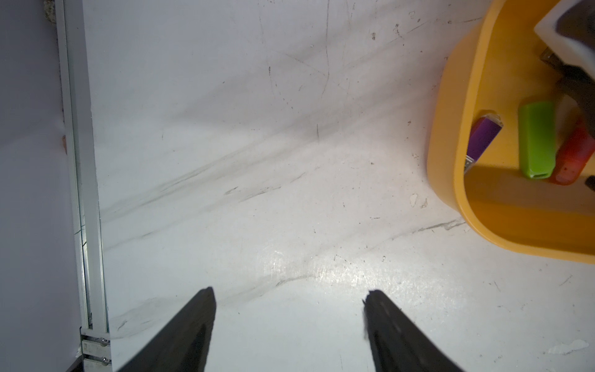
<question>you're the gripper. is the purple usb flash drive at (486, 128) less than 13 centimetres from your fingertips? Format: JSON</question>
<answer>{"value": false}</answer>
